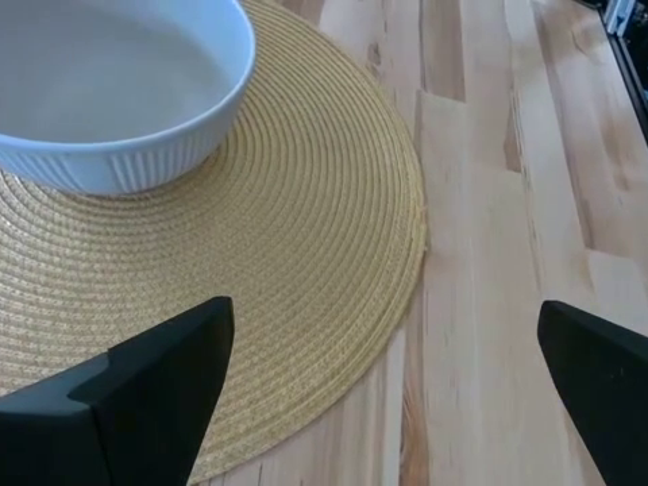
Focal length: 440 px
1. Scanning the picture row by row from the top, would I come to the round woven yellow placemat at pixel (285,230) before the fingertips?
yes
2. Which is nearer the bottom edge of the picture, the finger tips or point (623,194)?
the finger tips
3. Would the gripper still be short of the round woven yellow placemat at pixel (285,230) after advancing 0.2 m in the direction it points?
no
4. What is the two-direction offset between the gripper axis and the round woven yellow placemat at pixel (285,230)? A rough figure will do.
left by 0.05 m, down by 0.02 m
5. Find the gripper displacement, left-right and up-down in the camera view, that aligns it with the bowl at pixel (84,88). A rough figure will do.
left by 0.17 m, up by 0.06 m
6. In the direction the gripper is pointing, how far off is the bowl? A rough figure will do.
about 0.18 m
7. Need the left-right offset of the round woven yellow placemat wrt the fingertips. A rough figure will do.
left by 0.05 m
